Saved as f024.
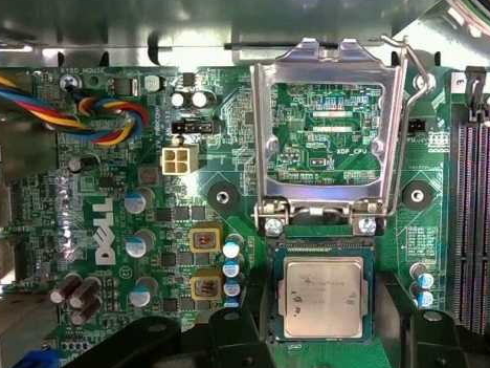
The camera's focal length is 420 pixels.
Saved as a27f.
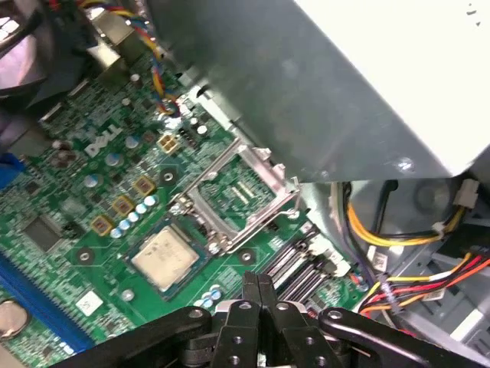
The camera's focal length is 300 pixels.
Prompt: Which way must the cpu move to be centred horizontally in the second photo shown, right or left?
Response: right

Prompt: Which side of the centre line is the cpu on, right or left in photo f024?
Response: right

